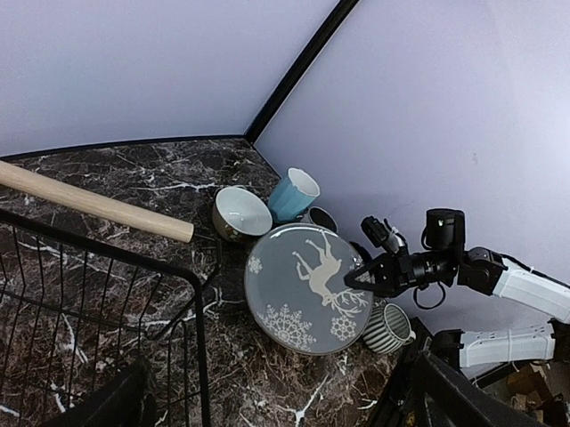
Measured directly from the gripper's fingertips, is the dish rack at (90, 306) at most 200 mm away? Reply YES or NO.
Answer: NO
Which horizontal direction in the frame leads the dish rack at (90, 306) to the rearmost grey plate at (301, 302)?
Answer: right
